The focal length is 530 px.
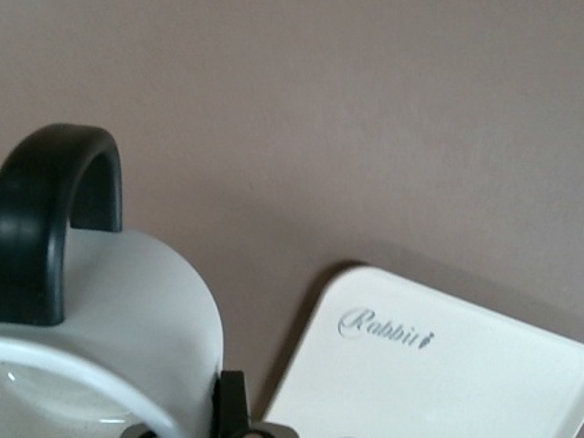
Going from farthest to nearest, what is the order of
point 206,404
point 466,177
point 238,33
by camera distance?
1. point 466,177
2. point 238,33
3. point 206,404

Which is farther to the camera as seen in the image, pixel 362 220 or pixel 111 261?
pixel 362 220

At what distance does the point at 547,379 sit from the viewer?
499 mm

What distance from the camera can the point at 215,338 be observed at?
0.151m

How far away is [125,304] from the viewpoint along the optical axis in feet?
0.395

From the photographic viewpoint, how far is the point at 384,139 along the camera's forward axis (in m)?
0.392

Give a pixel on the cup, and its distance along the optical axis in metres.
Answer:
[80, 337], 0.102 metres

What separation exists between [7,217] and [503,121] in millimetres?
394

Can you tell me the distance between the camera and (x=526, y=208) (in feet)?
1.463

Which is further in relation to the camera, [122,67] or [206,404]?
[122,67]

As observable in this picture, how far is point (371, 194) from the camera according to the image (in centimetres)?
39.9

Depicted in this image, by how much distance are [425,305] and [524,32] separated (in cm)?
21.9

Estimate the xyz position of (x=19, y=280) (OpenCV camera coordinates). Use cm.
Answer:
(-5.2, 1.2, 9.8)

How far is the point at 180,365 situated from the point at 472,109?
13.75 inches

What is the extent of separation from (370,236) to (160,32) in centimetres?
20.8

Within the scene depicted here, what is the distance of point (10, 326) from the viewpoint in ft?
0.329

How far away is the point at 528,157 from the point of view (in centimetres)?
43.4

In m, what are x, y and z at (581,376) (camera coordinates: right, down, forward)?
(0.267, 0.146, 0.512)
